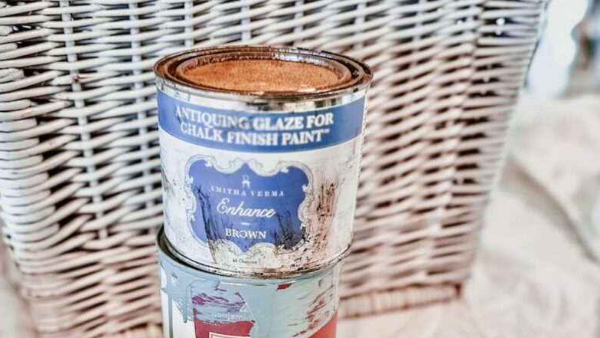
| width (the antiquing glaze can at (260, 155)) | 10.1 cm |
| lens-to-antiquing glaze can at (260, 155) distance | 49.5 cm |
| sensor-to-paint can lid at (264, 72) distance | 54.2 cm |
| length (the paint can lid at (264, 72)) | 11.7 cm |
